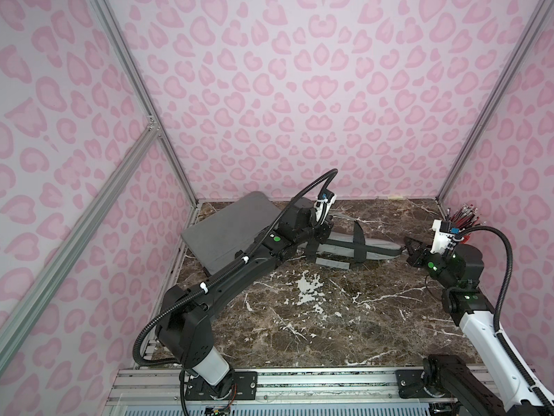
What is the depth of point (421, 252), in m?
0.68
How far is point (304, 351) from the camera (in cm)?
81.6
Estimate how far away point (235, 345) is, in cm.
82.9
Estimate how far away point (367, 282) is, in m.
0.96
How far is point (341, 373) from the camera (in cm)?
78.4
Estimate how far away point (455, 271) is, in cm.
60.5
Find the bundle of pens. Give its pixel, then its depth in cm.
(464, 214), 93.3 cm
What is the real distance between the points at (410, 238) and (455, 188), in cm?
60.1
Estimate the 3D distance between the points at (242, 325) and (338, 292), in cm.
35.1
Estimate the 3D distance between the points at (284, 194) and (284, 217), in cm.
67.4
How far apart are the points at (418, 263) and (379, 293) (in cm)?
27.9
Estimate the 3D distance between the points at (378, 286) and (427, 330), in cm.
20.3
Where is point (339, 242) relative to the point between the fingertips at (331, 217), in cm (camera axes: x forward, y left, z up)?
0.6, -2.4, -7.6
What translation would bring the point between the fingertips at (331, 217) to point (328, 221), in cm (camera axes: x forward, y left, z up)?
-9.4, 1.8, -1.3
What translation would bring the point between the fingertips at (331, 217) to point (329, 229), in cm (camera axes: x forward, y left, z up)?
-10.5, 1.7, -3.3
